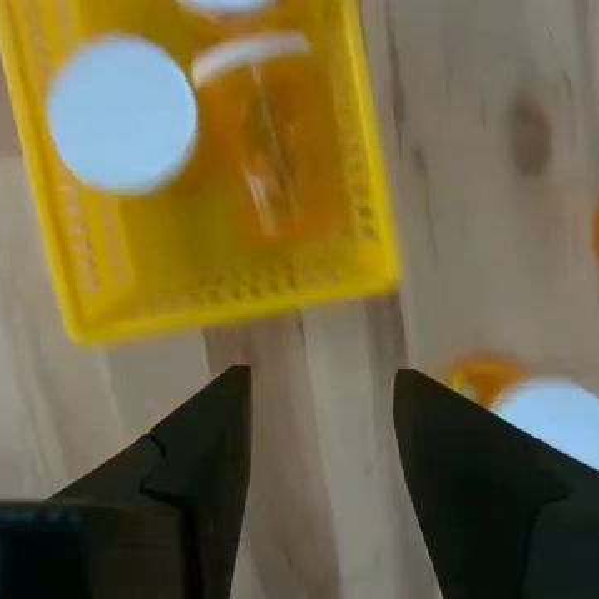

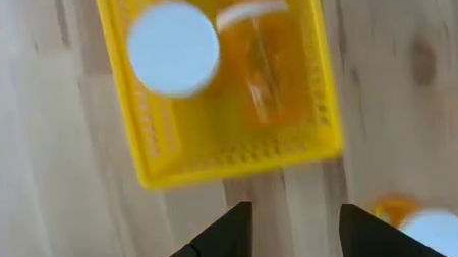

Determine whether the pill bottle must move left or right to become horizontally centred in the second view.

left

